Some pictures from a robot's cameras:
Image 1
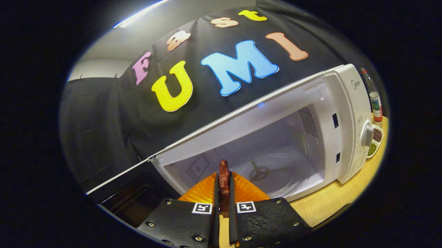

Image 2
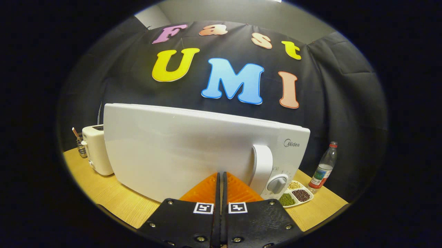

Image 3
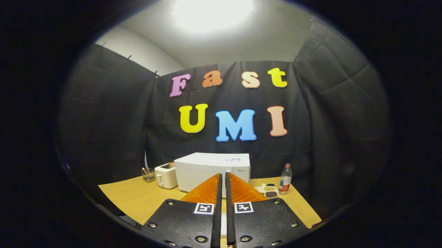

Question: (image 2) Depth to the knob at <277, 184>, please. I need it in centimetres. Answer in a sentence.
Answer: The camera is 14.6 cm from the knob at <277, 184>.

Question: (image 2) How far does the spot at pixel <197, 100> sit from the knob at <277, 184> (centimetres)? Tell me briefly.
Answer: Looks like 57.7 cm.

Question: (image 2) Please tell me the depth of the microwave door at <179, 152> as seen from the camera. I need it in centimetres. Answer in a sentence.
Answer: That's 13.8 cm.

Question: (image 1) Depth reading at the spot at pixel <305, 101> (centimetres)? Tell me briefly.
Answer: Around 10.6 cm.

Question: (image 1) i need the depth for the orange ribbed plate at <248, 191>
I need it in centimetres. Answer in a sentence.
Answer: It's roughly 8.9 cm from the lens.

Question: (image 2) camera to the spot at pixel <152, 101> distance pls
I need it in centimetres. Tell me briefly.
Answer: Estimated at 56.8 cm.

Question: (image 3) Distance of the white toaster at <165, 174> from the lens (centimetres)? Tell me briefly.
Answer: 56.1 cm.

